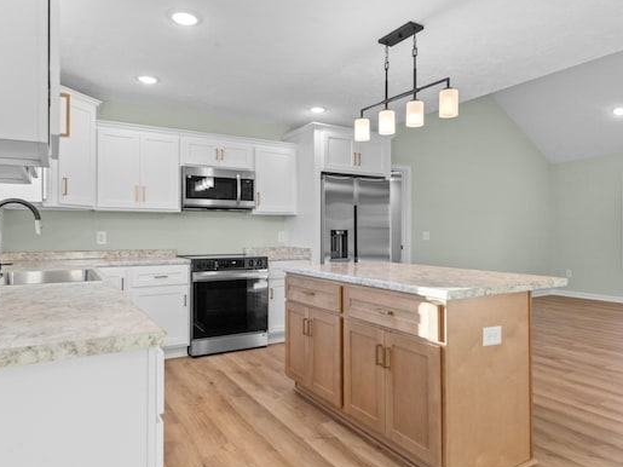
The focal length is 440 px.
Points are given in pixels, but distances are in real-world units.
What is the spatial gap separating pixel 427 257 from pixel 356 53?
354 cm

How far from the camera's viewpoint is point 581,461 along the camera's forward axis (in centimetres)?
212

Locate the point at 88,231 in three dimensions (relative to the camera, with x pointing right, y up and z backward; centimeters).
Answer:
(-207, 2, -413)

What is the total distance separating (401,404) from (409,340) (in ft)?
1.06

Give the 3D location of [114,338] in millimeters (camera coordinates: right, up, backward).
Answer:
(-442, -234, -990)

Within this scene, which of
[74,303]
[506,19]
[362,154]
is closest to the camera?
[74,303]

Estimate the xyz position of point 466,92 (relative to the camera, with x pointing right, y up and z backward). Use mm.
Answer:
(1365, 1242, -3896)

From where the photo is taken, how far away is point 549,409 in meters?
2.75

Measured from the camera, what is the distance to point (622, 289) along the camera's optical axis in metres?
6.72

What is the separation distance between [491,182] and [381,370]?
5435 millimetres

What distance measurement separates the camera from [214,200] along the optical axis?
4.39 meters

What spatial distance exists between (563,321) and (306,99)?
162 inches

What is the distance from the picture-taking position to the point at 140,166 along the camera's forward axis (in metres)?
4.07

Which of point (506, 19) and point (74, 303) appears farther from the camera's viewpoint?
point (506, 19)

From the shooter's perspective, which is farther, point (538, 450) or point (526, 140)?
point (526, 140)

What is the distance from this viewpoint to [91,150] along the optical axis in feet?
12.3

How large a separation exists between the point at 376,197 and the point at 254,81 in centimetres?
193

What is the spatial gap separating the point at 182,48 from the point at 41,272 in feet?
5.74

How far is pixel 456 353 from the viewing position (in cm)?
187

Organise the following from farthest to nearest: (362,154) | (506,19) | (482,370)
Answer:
(362,154), (506,19), (482,370)

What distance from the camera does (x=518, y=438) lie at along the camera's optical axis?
2064mm

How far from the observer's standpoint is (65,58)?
3155 millimetres

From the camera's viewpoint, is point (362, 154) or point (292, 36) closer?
point (292, 36)
